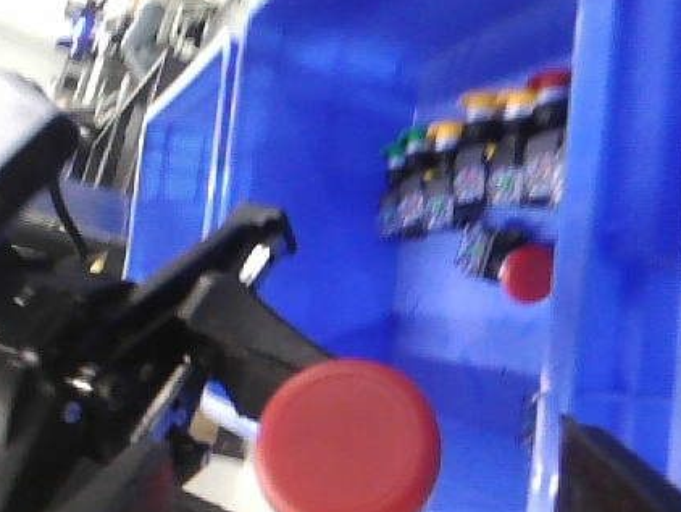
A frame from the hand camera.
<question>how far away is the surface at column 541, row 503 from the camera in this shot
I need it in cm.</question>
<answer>23.6 cm</answer>
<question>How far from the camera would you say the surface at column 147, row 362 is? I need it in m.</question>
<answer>0.225 m</answer>
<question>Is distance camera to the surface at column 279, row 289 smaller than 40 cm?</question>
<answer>no</answer>
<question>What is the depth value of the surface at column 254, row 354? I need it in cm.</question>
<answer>21.7 cm</answer>
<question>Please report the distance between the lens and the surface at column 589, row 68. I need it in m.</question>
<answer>0.248 m</answer>
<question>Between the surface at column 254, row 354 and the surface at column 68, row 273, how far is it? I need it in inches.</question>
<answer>2.2 in</answer>
